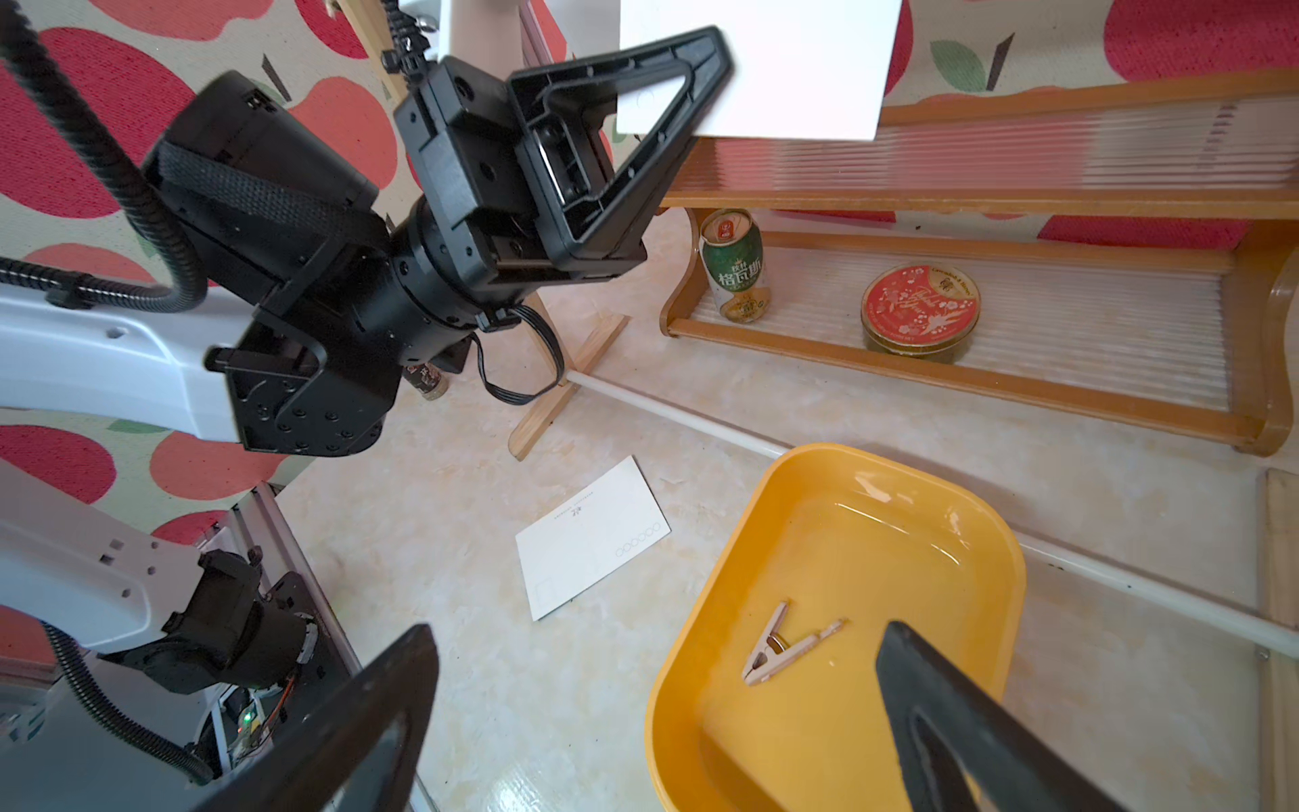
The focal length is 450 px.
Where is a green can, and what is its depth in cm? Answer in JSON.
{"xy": [733, 238], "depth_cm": 46.0}
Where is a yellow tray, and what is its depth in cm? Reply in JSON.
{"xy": [859, 539], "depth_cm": 35.9}
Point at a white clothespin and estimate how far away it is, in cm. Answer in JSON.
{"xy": [773, 655], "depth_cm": 32.5}
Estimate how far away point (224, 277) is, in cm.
18.4
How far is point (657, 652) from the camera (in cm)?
36.2
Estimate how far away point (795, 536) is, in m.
0.38
